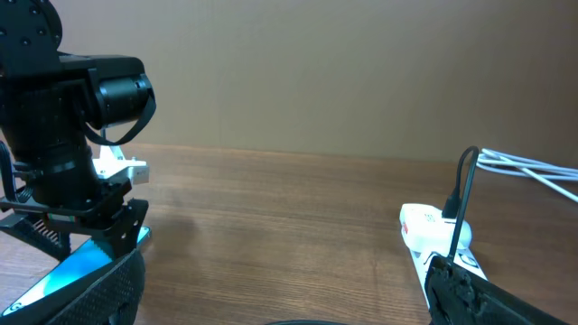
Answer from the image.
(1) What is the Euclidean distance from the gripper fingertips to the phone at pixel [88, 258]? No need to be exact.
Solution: 32 centimeters
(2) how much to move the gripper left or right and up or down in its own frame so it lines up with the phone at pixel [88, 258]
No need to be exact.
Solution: left: 22 centimeters and down: 16 centimeters
